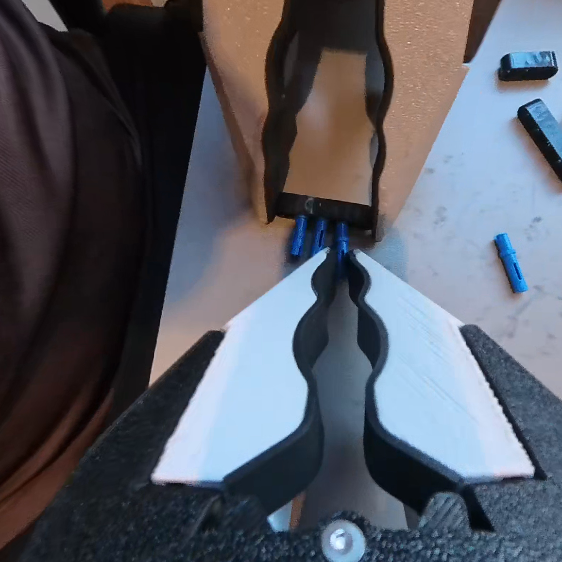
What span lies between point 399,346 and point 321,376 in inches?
2.44

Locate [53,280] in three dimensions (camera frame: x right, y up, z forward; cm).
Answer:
(-10.3, 0.0, 20.5)

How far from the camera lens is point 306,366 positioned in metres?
0.096

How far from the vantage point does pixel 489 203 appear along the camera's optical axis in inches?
5.85

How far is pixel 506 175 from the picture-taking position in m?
0.150

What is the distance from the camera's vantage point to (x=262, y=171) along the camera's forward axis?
13.9cm

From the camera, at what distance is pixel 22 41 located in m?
0.221

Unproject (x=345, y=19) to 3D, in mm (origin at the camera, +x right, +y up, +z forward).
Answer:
(31, 119, 180)

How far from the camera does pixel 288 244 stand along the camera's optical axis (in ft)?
0.523

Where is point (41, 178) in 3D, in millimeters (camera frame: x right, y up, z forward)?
(-106, 46, 202)

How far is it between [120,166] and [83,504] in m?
0.221

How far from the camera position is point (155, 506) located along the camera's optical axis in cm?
6.2

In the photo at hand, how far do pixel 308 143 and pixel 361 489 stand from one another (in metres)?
0.138

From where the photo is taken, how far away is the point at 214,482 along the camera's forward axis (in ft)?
0.212

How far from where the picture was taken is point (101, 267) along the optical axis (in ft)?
0.756

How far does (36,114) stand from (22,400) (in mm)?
135

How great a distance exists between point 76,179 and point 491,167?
200 mm
